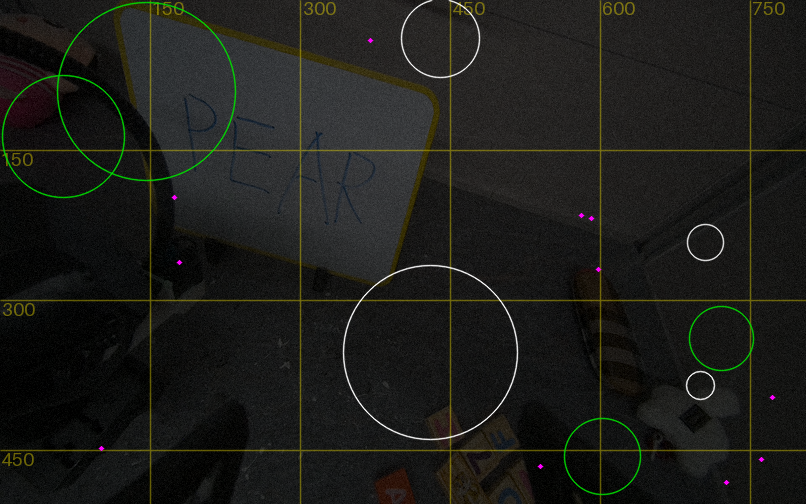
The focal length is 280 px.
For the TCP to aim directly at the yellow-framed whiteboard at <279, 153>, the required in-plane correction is 4.5 inches to the left and 1.7 inches up.
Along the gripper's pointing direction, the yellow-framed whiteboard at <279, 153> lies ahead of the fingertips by 9.4 inches.
